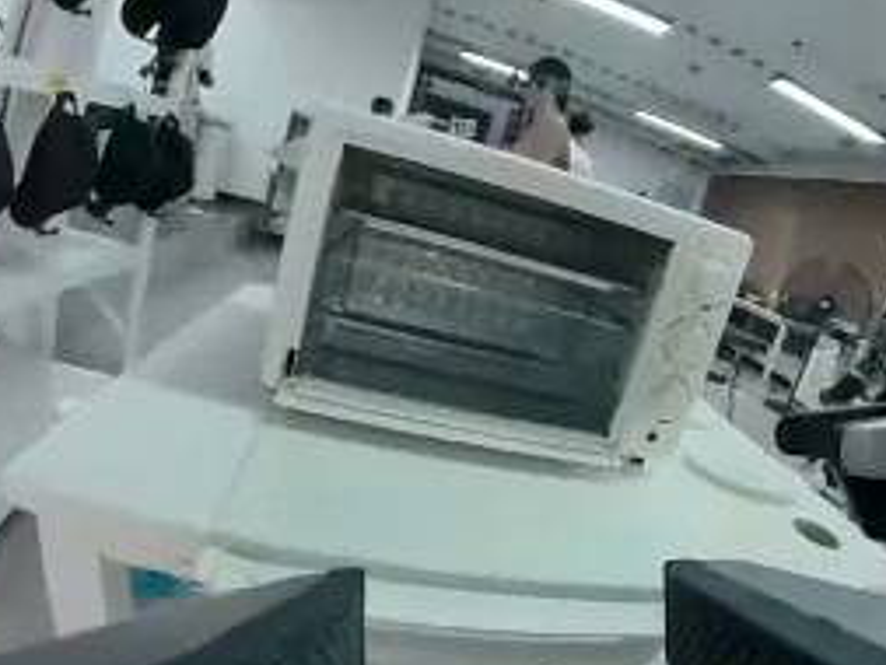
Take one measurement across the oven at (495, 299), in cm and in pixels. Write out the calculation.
Physical size ≈ 41.4 cm
Edge pixels: (282, 251), (712, 349)
Size in the image = √((712 − 282)² + (349 − 251)²) = 441 px
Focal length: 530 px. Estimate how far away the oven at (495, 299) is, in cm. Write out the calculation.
Depth = focal length × physical size ÷ size in the image = 530 × 41.4 ÷ 441 = 49.8 cm
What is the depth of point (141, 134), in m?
1.038
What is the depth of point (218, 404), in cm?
42.7
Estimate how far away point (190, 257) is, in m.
3.512
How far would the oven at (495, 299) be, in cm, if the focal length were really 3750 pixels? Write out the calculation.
Depth = focal length × physical size ÷ size in the image = 3750 × 41.4 ÷ 441 = 352.0 cm
